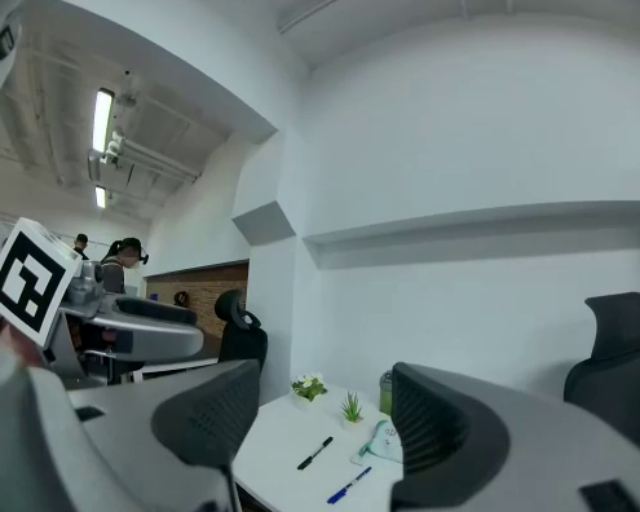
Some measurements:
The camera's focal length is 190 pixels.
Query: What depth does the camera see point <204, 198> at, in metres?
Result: Its depth is about 2.07 metres.
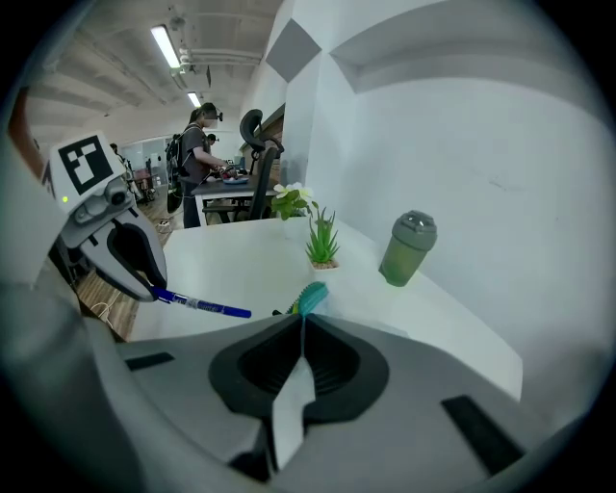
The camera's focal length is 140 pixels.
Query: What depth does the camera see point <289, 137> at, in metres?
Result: Its depth is about 0.68 metres.
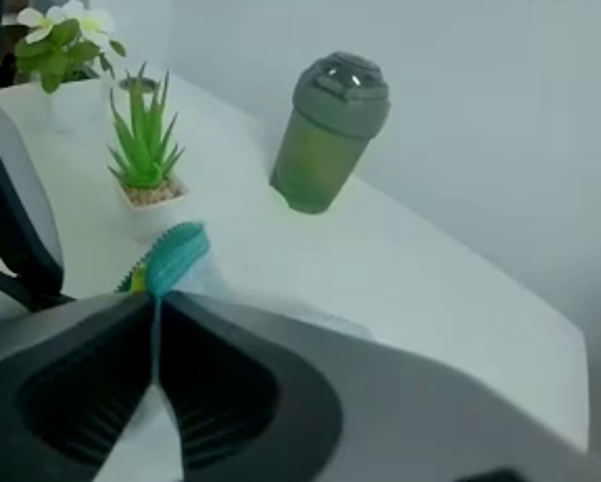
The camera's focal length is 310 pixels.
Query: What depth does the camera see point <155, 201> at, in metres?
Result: Its depth is about 0.21 metres.
